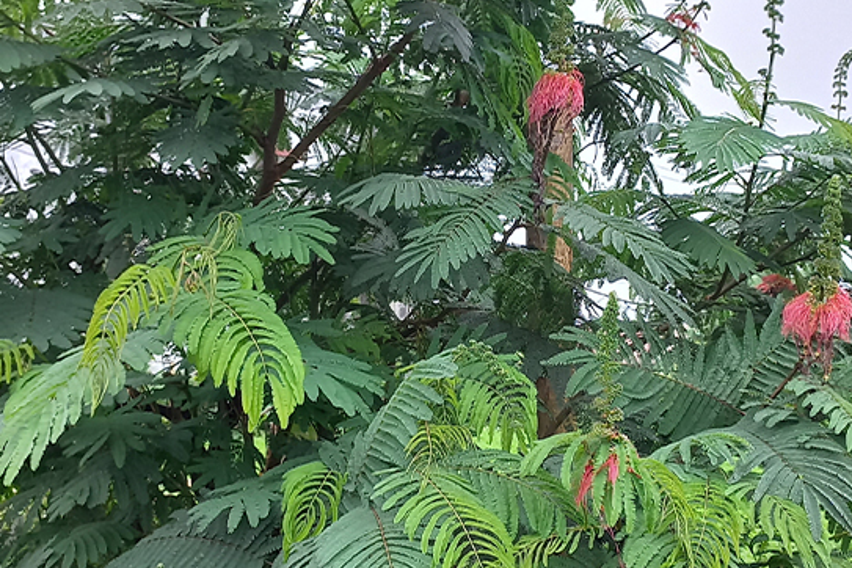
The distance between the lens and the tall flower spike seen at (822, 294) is 1.36 meters.
